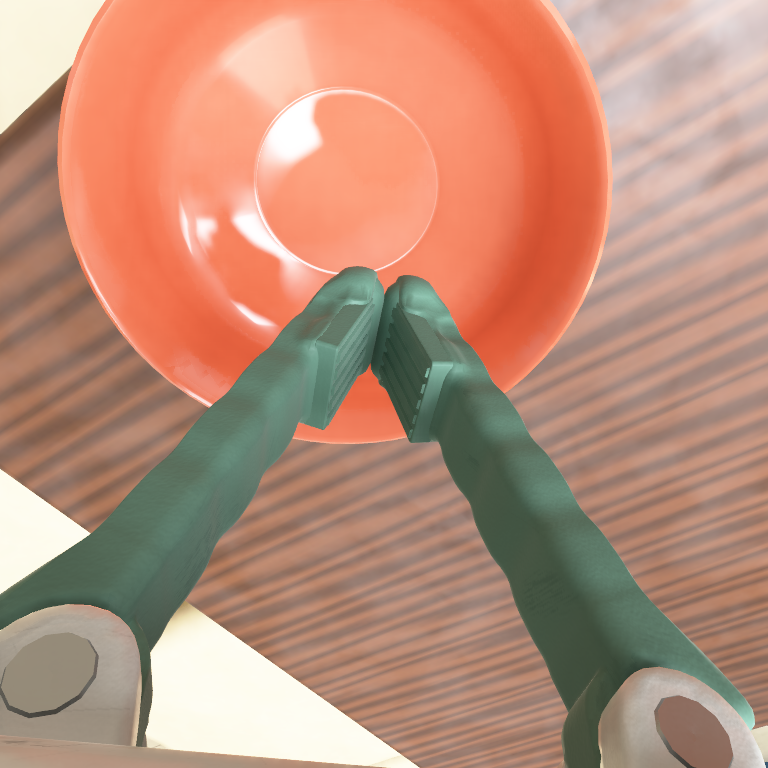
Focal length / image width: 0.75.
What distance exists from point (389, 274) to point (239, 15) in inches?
4.52

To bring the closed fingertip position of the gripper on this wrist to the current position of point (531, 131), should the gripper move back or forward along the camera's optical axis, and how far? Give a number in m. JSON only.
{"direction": "forward", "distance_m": 0.040}

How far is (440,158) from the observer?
0.789 ft

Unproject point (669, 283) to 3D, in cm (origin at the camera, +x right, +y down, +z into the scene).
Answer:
(13.7, -4.8, 28.1)

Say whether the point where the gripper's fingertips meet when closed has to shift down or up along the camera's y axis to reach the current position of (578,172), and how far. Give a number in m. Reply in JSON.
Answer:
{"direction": "up", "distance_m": 0.053}

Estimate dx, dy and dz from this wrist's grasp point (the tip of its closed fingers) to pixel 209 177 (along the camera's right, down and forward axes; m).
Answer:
(-0.069, -0.064, 0.062)

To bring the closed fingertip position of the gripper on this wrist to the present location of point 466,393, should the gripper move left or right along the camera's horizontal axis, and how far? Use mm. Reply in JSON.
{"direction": "right", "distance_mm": 21}

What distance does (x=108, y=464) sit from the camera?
1.133 ft

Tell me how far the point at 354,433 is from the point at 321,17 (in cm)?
15.7

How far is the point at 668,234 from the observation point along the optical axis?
0.27m

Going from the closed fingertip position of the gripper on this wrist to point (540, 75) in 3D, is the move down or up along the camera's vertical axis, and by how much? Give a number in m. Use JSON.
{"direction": "up", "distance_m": 0.081}

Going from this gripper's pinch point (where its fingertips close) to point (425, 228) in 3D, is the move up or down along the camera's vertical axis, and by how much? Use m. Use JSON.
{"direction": "up", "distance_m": 0.049}

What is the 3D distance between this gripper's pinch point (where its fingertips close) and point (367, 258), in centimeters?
9.8

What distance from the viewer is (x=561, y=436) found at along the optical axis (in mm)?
334

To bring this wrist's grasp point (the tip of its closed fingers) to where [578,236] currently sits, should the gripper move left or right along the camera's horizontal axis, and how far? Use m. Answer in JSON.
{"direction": "right", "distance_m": 0.072}

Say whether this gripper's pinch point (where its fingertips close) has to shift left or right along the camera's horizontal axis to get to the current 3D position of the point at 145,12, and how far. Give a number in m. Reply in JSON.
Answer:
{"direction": "left", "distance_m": 0.068}

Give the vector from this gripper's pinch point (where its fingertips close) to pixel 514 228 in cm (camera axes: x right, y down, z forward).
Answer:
(5.6, -4.5, 6.6)

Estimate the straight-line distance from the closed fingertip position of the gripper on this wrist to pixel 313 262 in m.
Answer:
0.10

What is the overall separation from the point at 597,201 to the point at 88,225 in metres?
0.17

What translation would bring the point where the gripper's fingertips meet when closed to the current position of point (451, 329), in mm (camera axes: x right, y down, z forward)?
(20, 5, -20)
